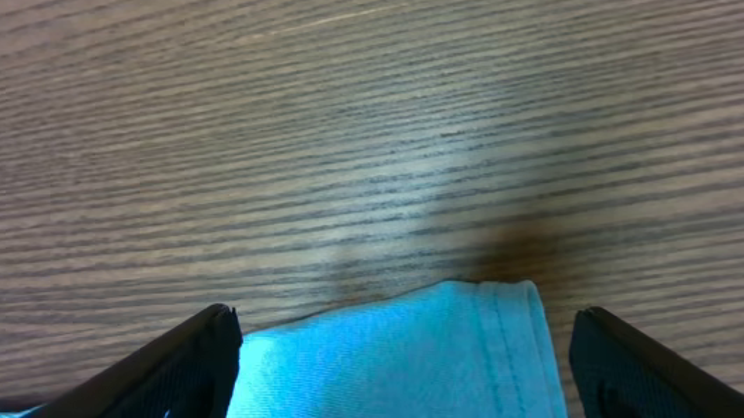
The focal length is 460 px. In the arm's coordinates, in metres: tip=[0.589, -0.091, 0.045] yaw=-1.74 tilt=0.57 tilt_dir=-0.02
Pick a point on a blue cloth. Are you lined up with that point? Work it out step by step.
Blue cloth: pixel (438, 352)
Going straight down, the gripper lands at: (419, 296)
Error right in the picture ≈ 0.006 m
Error up in the picture ≈ -0.016 m
Picture right, in the arm's axes = (cos(yaw), sin(yaw)) = (cos(-1.74), sin(-1.74)) = (-0.168, -0.986)
Picture up, in the arm's axes = (-sin(yaw), cos(yaw)) = (0.986, -0.168)
Move = error right * picture right + error up * picture up = 0.006 * (-0.168, -0.986) + (-0.016) * (0.986, -0.168) = (-0.017, -0.003) m
New position = tip + move = (0.589, -0.091) + (-0.017, -0.003) = (0.572, -0.094) m
Length of the move = sqrt((-0.017)^2 + (-0.003)^2) = 0.017 m
Lined up (within 0.02 m)? 0.017 < 0.02, so yes
